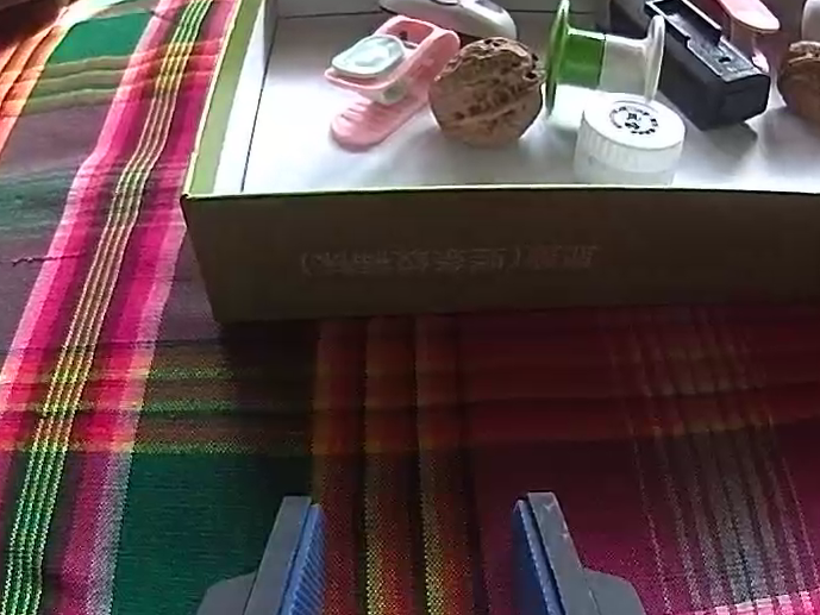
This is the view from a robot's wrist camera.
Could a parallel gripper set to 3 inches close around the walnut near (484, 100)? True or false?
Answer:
True.
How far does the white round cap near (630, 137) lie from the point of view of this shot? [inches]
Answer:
6.6 inches.
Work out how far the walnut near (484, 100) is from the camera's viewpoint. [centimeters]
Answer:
17.8 centimeters.
